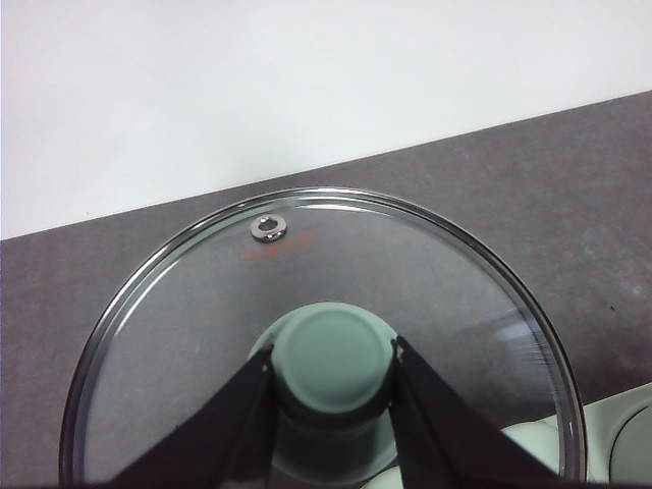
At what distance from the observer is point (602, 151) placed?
2.039 feet

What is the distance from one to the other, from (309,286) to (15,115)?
413 mm

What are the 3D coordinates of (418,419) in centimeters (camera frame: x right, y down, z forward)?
(1.6, 3.4, 8.9)

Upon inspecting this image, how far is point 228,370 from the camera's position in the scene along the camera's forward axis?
165 mm

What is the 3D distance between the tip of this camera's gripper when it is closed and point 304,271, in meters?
0.059

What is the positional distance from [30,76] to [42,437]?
32.6cm

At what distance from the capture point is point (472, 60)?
21.91 inches

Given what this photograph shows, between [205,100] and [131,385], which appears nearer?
[131,385]

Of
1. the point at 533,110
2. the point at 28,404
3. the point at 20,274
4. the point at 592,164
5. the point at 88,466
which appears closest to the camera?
the point at 88,466

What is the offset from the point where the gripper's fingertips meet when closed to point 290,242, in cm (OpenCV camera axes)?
(-1.7, -3.0, 5.2)

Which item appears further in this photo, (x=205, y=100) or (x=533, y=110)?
(x=533, y=110)

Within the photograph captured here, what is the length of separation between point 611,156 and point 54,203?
0.694 meters

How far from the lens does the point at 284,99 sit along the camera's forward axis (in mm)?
515

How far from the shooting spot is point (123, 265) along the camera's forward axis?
524 mm

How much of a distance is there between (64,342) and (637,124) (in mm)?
770

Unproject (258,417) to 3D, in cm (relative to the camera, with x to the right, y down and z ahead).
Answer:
(-1.6, 3.5, 9.5)

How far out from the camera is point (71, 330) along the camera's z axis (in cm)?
48.0

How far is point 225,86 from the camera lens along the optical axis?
0.481m

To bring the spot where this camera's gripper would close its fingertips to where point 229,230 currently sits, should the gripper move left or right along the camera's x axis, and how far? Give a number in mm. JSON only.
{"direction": "left", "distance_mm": 39}

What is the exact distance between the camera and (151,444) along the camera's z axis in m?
0.206

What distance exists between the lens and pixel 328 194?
0.176 meters

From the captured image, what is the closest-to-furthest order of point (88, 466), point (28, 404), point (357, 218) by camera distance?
point (88, 466)
point (357, 218)
point (28, 404)

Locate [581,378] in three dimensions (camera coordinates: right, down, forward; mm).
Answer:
(239, 129, 449)

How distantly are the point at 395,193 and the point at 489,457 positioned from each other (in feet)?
1.723

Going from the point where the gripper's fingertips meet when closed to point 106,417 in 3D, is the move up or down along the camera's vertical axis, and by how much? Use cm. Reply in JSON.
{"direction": "down", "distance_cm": 2.5}

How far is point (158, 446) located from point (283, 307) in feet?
0.331

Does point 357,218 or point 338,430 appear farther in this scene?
point 357,218
